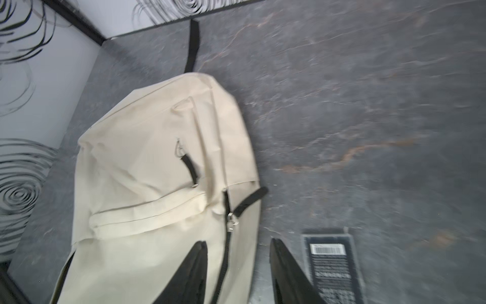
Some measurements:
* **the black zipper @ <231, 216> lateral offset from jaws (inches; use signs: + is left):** 0.3
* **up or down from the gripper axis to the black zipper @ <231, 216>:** down
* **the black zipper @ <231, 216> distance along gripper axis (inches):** 3.3
